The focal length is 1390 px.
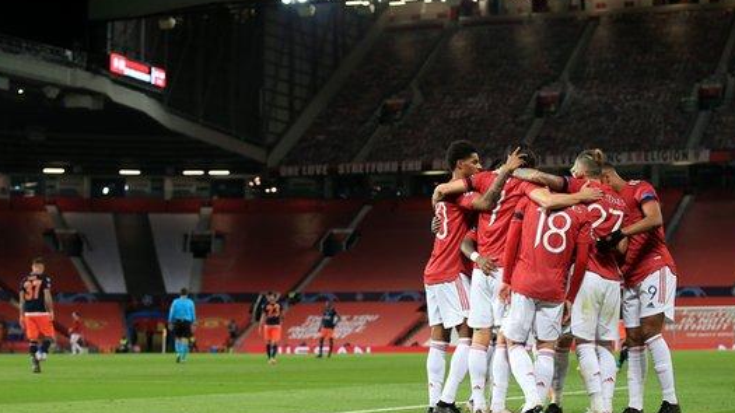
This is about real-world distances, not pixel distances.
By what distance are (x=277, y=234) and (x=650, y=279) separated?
52961mm

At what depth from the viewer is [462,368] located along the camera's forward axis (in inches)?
560

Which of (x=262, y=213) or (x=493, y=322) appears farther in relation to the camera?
(x=262, y=213)

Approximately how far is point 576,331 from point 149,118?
155ft

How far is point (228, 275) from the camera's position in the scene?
2534 inches

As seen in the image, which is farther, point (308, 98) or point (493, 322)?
point (308, 98)

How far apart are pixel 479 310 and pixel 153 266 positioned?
52.3 metres

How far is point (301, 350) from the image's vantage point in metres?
58.1

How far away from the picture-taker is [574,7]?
73.1 m

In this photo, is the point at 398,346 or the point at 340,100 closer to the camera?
the point at 398,346

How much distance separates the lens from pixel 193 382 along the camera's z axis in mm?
25371

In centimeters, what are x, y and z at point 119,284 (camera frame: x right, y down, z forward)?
(-1134, 359, 6356)

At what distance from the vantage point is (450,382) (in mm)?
14140

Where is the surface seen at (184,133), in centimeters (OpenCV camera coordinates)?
(-801, -318, 6068)

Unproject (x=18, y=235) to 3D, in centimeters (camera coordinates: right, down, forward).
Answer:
(-1638, 138, 6526)

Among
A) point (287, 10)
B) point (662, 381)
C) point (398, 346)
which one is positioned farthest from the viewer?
point (287, 10)

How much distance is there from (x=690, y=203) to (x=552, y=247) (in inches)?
2020

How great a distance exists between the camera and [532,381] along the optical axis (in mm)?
13267

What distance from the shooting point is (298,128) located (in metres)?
69.7

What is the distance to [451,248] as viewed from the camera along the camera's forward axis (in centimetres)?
1437

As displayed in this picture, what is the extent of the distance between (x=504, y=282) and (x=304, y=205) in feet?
181

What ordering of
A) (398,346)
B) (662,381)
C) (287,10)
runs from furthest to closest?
(287,10)
(398,346)
(662,381)

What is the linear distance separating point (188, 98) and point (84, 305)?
10.3 meters
